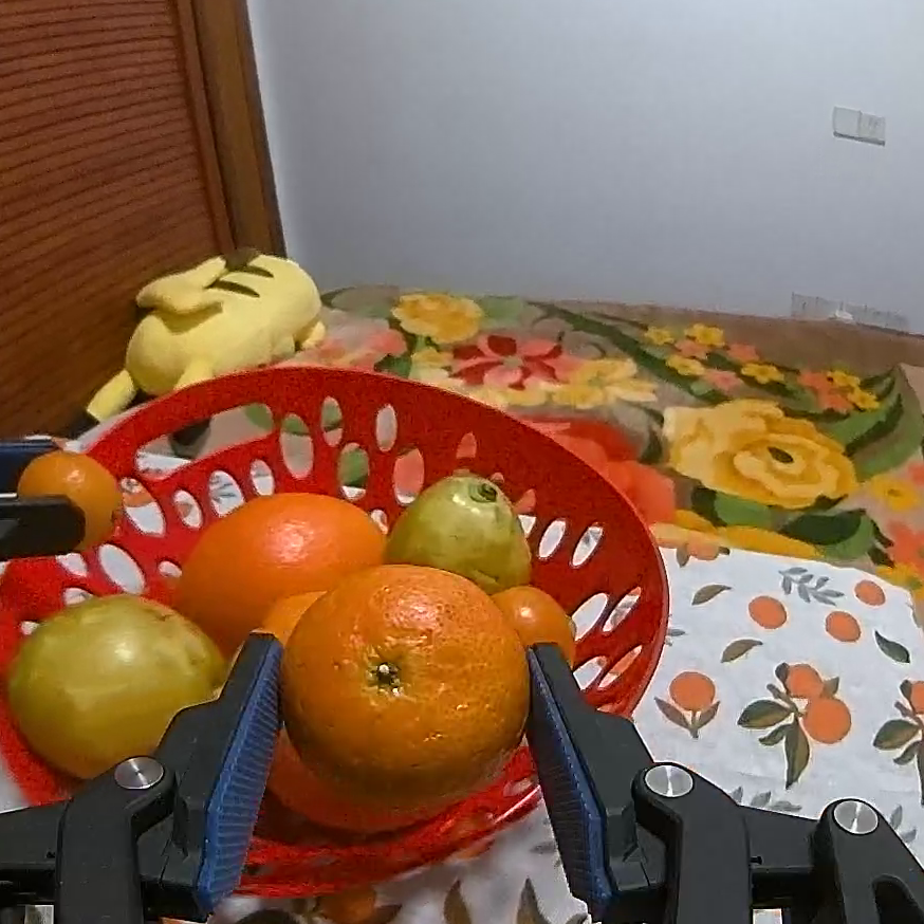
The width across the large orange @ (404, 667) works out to 0.043 m.
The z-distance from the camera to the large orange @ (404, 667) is 0.105 m.
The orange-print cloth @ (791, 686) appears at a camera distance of 0.245 m.
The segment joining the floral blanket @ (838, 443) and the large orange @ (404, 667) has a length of 1.006 m.
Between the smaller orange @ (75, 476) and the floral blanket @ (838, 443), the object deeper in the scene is the floral blanket.
